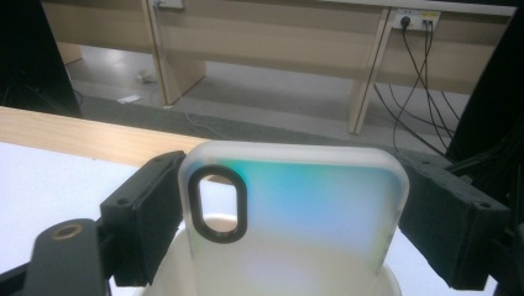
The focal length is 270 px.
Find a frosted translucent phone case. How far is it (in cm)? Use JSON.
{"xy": [326, 193], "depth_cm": 7.4}
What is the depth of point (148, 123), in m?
1.56
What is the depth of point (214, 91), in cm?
194.0
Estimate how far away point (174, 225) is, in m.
0.09
